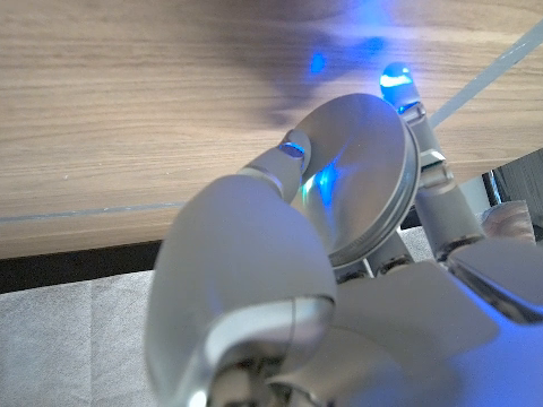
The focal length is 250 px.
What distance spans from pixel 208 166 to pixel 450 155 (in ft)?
0.93

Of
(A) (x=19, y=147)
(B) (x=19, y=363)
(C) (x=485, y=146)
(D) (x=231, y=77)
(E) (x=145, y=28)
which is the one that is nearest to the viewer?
(E) (x=145, y=28)

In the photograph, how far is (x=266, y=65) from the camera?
13.9cm

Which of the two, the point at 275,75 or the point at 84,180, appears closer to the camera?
the point at 275,75

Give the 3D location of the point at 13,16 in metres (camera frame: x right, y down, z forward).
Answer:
(-0.099, -0.066, 0.107)

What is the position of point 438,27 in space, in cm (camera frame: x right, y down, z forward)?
(8.6, -8.2, 12.7)

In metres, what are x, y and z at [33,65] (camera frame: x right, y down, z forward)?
(-0.110, -0.058, 0.127)

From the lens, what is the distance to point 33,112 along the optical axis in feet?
0.51

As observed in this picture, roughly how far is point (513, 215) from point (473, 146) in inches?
21.09

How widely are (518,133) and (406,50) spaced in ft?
0.75

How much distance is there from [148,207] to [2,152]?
0.16 m

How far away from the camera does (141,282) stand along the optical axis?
50.2cm

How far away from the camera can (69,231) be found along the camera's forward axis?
1.320ft

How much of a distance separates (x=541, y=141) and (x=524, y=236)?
455 millimetres

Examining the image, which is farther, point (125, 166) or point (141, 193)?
point (141, 193)

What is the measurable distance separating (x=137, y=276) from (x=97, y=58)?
46.2 centimetres

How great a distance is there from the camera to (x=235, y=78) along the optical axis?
0.15 m

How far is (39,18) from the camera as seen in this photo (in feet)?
0.35

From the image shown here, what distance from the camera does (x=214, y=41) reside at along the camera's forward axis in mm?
123

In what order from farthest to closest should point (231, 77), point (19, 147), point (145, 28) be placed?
point (19, 147) → point (231, 77) → point (145, 28)

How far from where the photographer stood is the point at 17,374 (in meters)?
0.45

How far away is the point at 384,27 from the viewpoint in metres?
0.12

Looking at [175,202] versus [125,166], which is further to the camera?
[175,202]
